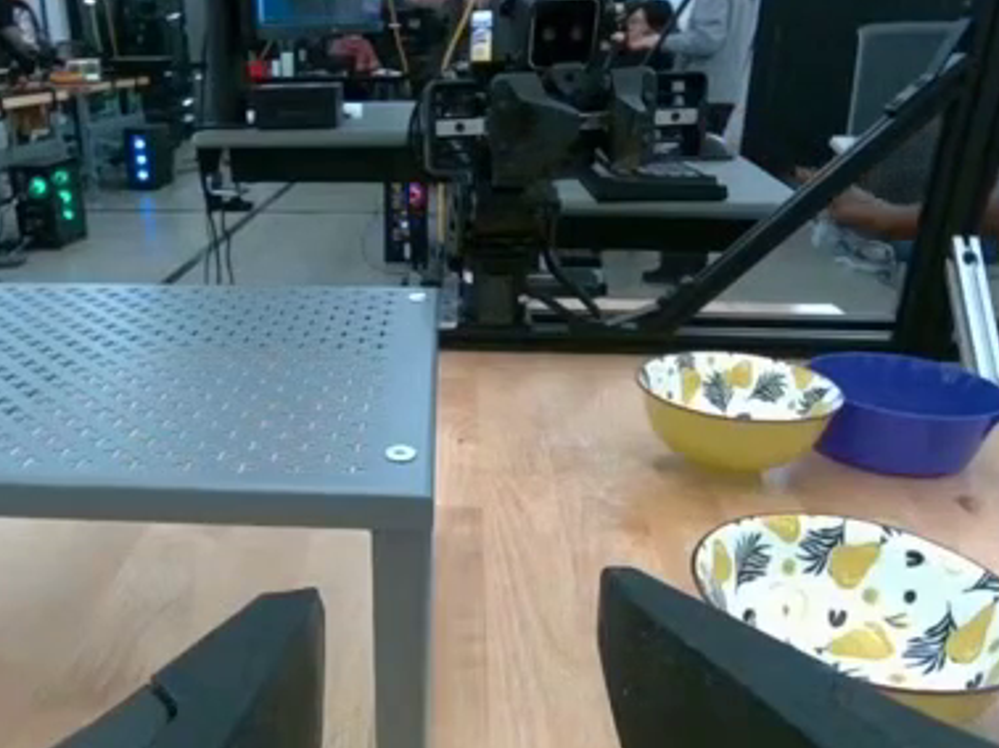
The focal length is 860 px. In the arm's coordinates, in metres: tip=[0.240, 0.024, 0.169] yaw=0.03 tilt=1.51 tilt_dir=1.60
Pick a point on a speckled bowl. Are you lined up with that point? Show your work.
Speckled bowl: pixel (870, 596)
Going straight down, the gripper lands: below the picture
Error right in the picture ≈ 0.210 m
Error up in the picture ≈ 0.231 m
Picture right, in the arm's axes = (cos(yaw), sin(yaw)) = (cos(0.03), sin(0.03)) = (1.000, 0.030)
Picture up, in the arm's axes = (-sin(yaw), cos(yaw)) = (-0.030, 1.000)
Move = error right × picture right + error up × picture up = 0.210 × (1.000, 0.030) + 0.231 × (-0.030, 1.000) = (0.203, 0.237) m
Target = tip + move = (0.240, 0.024) + (0.203, 0.237) = (0.443, 0.261) m
Length of the move = √(0.203² + 0.237²) = 0.312 m
Lined up (within 0.02 m)? 0.312 ≥ 0.02, so no
